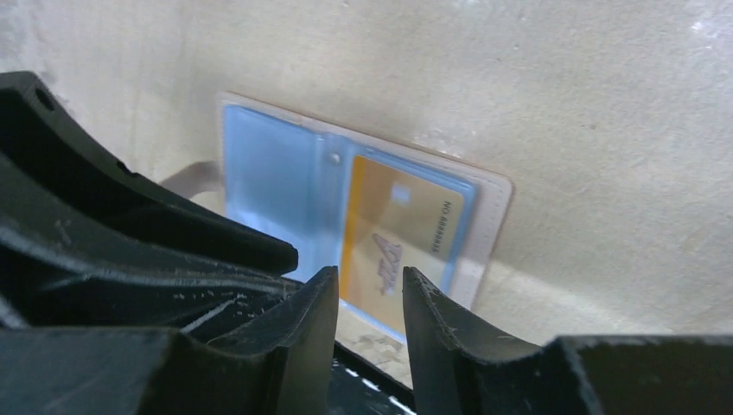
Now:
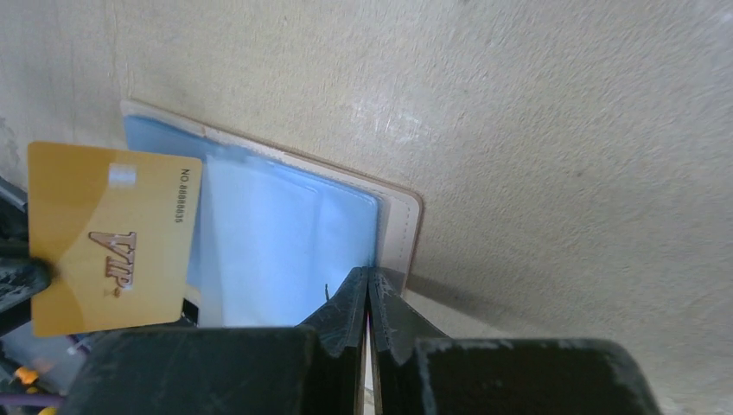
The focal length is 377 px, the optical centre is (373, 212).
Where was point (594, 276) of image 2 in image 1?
[606, 218]
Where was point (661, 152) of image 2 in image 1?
[662, 105]
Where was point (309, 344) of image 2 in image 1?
on the gripper
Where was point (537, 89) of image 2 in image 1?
[560, 56]
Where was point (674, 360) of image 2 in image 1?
[674, 291]
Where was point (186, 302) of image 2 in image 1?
hidden
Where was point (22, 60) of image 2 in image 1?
[96, 45]
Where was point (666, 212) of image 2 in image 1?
[667, 157]
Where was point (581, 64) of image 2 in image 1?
[597, 34]
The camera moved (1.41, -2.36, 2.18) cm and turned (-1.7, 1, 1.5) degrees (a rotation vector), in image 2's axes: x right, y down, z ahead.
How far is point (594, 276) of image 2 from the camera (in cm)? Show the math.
Match in image 1: (606, 218)
Lens distortion: small
Corrected for the turn = (606, 218) rotated by (1.7, -1, -1.5) degrees = (597, 201)
Parallax in y = 201 − 276 = -75 px
Pixels from centre = 201 − 212 = -11 px
Depth = (focal length × move down − pixels from centre × move ahead) ÷ parallax = (377 × (-2.36) − (-11) × 2.18) ÷ (-75) = (-889.72 − (-23.98)) ÷ (-75) = -865.74 ÷ (-75) = 11.5 cm
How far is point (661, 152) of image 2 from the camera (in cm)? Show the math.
Match in image 1: (662, 105)
Lens distortion: small
Corrected for the turn = (662, 105) rotated by (1.7, -1, -1.5) degrees = (651, 87)
Parallax in y = 87 − 152 = -65 px
Pixels from centre = 87 − 212 = -125 px
Depth = (focal length × move down − pixels from centre × move ahead) ÷ parallax = (377 × (-2.36) − (-125) × 2.18) ÷ (-65) = (-889.72 − (-272.5)) ÷ (-65) = -617.22 ÷ (-65) = 9.5 cm
